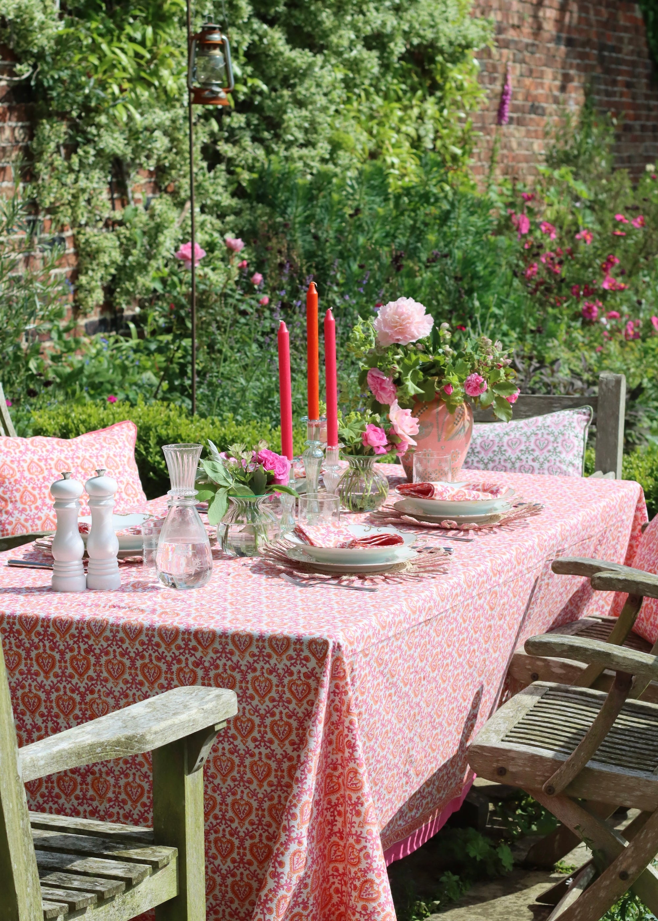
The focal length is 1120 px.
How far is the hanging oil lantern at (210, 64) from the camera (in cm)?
471.9
